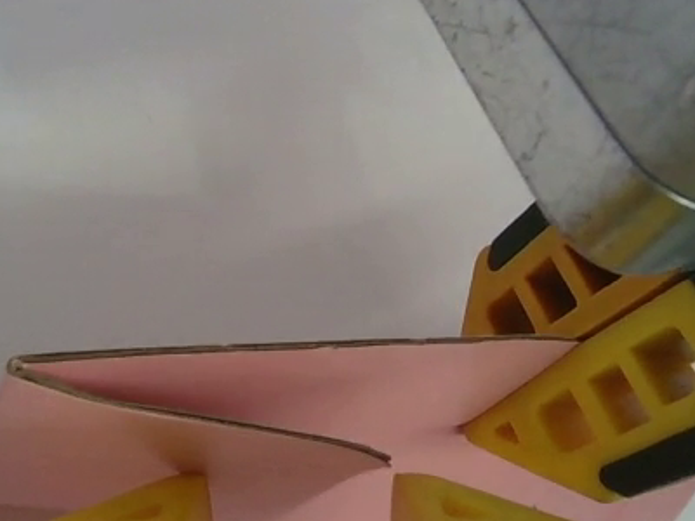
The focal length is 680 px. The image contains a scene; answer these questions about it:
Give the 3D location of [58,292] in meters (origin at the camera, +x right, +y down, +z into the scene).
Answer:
(-0.085, 0.009, 0.194)

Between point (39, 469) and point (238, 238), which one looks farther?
point (238, 238)

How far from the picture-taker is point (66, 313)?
193mm

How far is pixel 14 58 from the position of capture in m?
0.219

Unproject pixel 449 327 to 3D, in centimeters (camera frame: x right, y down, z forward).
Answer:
(4.0, 2.6, 27.4)

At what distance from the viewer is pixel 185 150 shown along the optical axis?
0.790ft

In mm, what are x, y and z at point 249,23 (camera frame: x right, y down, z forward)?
(-42, -101, 287)

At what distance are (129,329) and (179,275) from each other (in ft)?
0.085

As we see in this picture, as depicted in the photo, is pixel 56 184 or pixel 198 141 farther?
pixel 198 141

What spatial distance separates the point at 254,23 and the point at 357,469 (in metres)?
0.228

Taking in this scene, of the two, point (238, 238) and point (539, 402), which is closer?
point (539, 402)

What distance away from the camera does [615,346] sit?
0.121m

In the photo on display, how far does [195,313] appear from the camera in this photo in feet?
0.708

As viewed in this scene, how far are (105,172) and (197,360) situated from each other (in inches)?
6.03

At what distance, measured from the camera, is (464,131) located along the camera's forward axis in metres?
0.335

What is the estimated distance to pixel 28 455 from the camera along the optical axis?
0.268 feet

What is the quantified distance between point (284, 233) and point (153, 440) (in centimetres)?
16.7

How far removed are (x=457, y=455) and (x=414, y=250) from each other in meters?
0.144

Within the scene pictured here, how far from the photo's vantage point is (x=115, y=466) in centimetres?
8.7

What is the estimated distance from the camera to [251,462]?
0.313ft

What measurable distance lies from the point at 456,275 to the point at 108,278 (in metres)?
0.145

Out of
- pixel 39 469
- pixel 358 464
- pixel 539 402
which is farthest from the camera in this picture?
pixel 539 402

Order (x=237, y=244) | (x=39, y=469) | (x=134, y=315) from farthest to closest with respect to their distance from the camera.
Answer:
(x=237, y=244), (x=134, y=315), (x=39, y=469)
